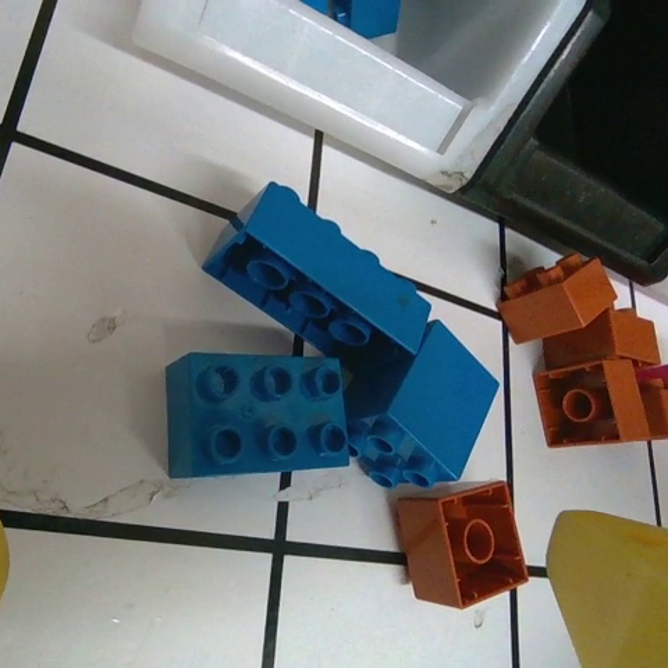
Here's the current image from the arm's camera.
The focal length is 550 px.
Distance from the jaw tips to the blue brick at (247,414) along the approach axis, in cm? roughly 5.2cm
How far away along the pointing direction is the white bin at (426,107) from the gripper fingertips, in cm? roughly 12.4cm
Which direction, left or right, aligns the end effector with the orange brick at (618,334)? right
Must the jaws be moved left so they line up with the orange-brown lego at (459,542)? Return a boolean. false
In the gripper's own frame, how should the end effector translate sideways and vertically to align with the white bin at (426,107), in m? 0.050m to the right, 0.060m up
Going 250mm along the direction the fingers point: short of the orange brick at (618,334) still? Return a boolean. false
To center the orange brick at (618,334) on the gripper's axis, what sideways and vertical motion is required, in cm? 13.8cm to the right, 2.3cm down
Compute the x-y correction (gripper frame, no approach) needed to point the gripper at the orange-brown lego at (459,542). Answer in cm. 5.7cm to the right, 5.9cm down
